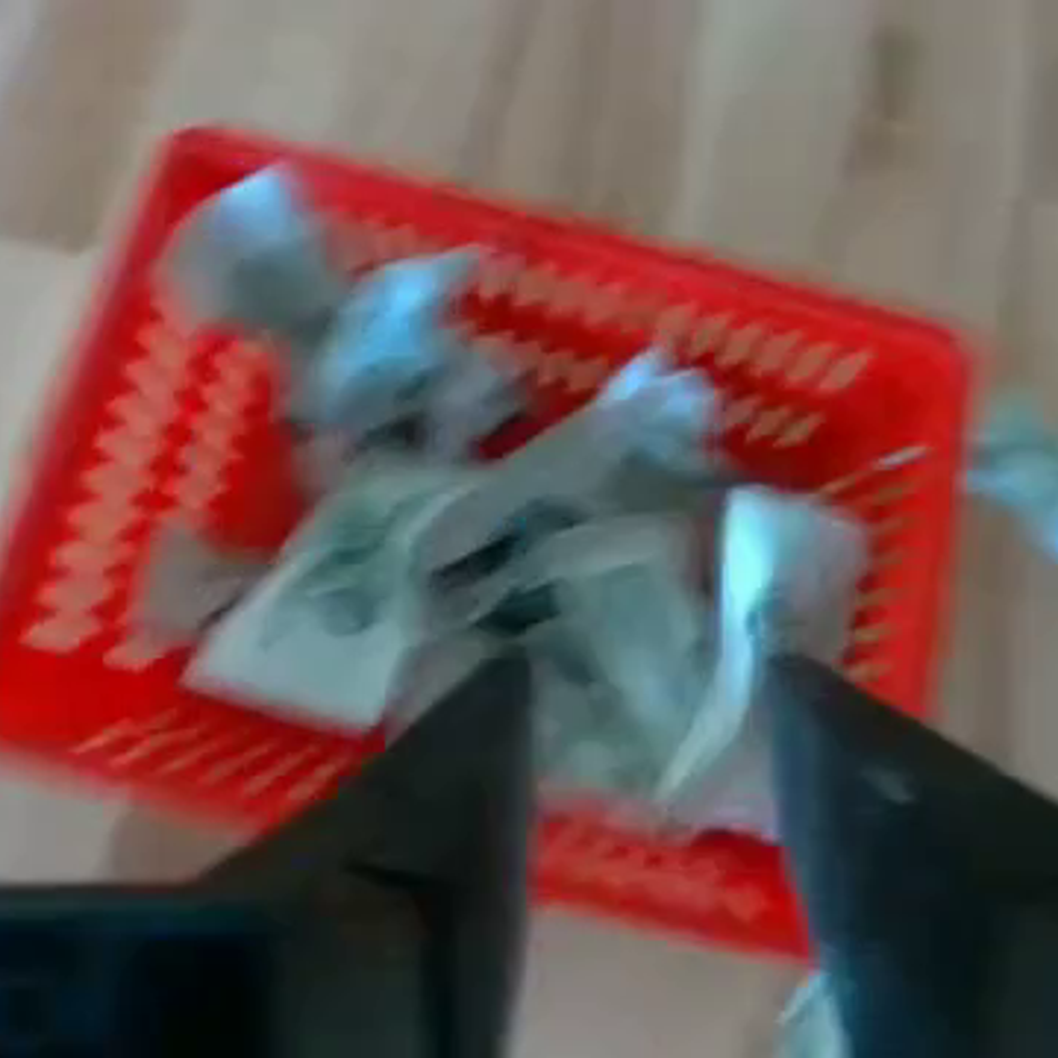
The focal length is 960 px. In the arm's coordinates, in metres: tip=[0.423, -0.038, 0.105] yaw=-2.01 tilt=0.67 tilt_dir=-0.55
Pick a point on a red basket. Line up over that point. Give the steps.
Red basket: pixel (839, 371)
Going straight down, the gripper lands at: (603, 759)
Gap right in the image ≈ 0.046 m
Gap up in the image ≈ 0.072 m
Image right, in the arm's axes = (cos(yaw), sin(yaw)) = (cos(-2.01), sin(-2.01)) = (-0.425, -0.905)
Image up, in the arm's axes = (-sin(yaw), cos(yaw)) = (0.905, -0.425)
Move = gap right × image right + gap up × image up = 0.046 × (-0.425, -0.905) + 0.072 × (0.905, -0.425) = (0.046, -0.072) m
Target = tip + move = (0.423, -0.038) + (0.046, -0.072) = (0.469, -0.110) m
Distance to move = √(0.046² + (-0.072)²) = 0.085 m
Lined up before the move (within 0.02 m)? 0.085 ≥ 0.02, so no
